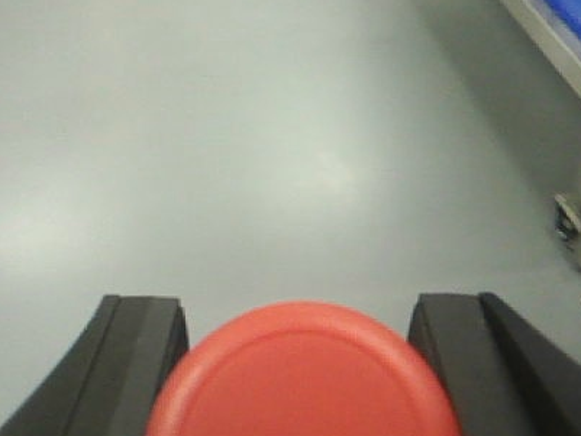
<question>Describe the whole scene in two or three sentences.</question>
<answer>Most of the view is a plain, slightly shiny grey surface with soft patches of reflected light. At the bottom, two dark gripper fingers are on either side of a round red object. Along the right edge there is part of something pale with a bit of blue, and a small dark and metallic-looking part below it.</answer>
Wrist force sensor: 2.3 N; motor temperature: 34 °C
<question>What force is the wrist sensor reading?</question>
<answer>The wrist force sensor reads 2.3 N.</answer>
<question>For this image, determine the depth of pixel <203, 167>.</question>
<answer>1.70 metres.</answer>
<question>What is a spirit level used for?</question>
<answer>A spirit level is used to check whether a surface is perfectly horizontal or vertical.</answer>
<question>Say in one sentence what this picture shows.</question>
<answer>A round red object sits between two dark gripper fingers, with a smooth grey surface behind it.</answer>
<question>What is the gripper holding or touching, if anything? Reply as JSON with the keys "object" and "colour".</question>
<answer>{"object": "round object with a raised rim", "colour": "red"}</answer>
